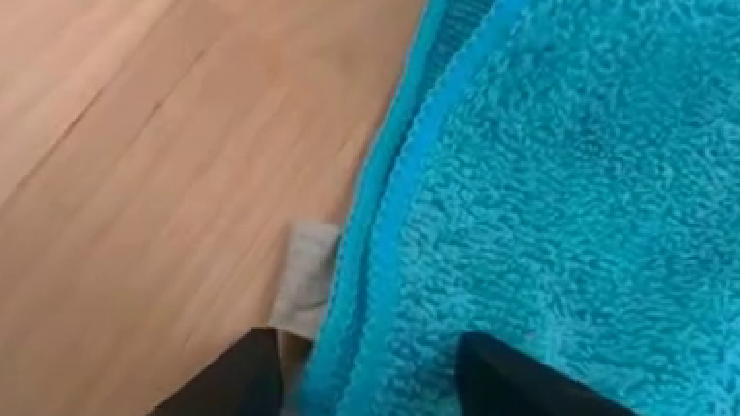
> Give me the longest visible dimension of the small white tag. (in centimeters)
~1.9 cm
